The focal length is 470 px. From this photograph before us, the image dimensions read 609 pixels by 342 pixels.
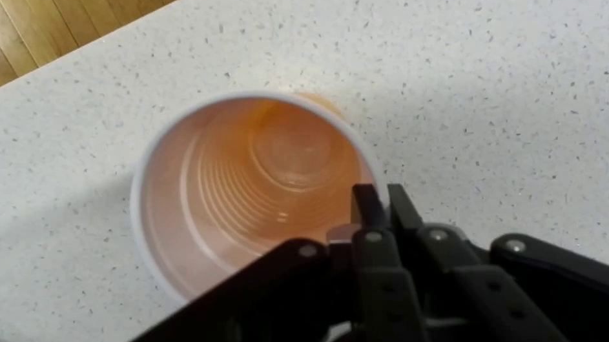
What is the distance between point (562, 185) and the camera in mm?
283

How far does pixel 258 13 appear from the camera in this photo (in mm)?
257

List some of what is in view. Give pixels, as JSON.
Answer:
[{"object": "orange cup", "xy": [258, 197]}]

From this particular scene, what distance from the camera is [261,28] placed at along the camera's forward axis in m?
0.26

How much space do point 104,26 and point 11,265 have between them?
3.118ft

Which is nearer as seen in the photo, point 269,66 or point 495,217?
point 269,66

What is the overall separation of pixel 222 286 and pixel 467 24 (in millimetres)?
213

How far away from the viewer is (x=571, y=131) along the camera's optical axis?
10.74 inches

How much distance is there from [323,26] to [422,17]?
0.05 metres

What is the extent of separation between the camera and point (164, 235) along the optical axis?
0.618ft

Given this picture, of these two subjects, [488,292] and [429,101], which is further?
[429,101]

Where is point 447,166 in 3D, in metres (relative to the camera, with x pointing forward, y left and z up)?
(0.281, -0.084, 0.003)

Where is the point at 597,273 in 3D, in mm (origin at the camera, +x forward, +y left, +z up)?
(110, -67, -24)

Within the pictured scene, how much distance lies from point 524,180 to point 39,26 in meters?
1.20

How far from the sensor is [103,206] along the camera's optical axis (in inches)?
11.61

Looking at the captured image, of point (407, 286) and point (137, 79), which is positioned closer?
point (407, 286)

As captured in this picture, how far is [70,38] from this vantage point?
3.704ft

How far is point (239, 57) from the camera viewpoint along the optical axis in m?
0.27
